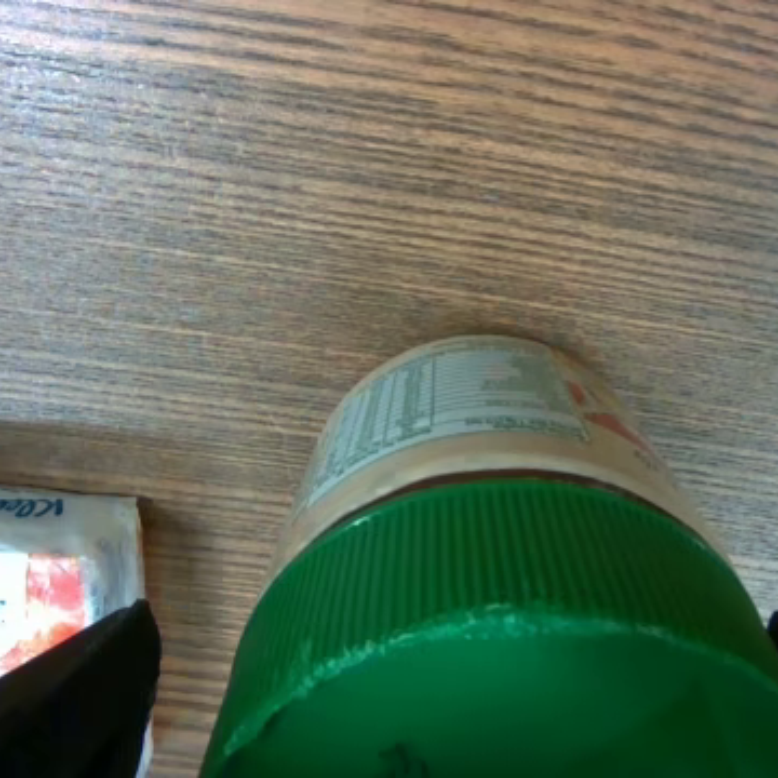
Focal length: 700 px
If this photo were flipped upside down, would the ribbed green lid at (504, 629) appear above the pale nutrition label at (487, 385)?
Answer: yes
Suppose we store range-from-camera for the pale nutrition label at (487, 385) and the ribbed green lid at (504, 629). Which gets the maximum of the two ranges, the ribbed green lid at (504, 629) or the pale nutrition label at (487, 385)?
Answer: the pale nutrition label
